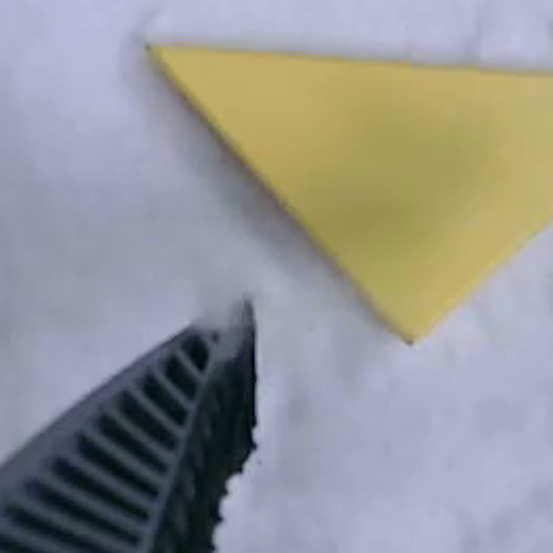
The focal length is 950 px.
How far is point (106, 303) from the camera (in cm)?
15.3
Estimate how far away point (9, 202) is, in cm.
15.1
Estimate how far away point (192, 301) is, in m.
0.15
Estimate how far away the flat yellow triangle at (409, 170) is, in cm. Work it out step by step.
True span ≈ 4.2 cm
Edge pixels: (397, 332), (417, 64)
Span in the image = √((417 - 397)² + (332 - 64)²) = 269 px
Depth = focal length × true span / span in the image = 950 × 4.2 / 269 = 14.8 cm
